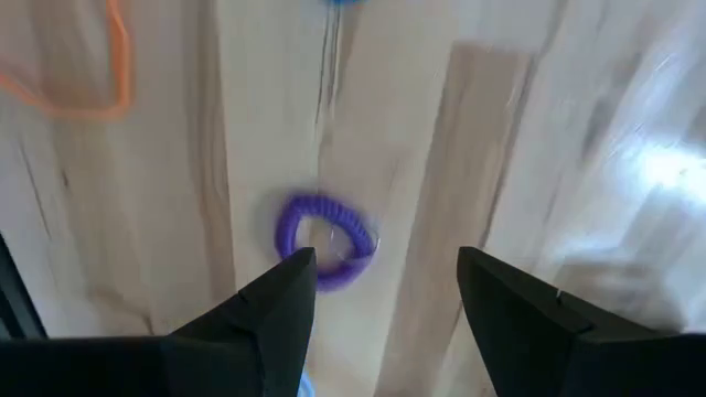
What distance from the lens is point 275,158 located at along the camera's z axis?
0.152 metres

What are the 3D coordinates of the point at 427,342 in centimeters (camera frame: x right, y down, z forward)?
(4.4, 9.4, 23.3)

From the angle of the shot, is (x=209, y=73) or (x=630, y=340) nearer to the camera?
(x=630, y=340)

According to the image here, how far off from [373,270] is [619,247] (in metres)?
0.153

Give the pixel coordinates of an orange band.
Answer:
[83,66]

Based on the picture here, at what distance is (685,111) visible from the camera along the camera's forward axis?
0.573 ft

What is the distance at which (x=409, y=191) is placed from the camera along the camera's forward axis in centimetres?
17.2

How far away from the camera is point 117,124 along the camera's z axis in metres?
0.135

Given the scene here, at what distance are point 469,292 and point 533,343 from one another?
0.091ft

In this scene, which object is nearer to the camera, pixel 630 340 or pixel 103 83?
pixel 630 340

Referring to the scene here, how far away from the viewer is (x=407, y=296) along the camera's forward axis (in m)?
0.208

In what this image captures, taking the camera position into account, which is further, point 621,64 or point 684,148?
point 684,148

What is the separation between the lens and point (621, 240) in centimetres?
21.4

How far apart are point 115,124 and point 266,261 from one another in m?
0.088

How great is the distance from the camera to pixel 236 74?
13.3cm

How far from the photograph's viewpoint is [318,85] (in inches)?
5.52

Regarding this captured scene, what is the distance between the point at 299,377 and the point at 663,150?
210 mm

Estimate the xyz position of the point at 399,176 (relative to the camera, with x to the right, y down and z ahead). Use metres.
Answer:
(0.018, -0.010, 0.167)
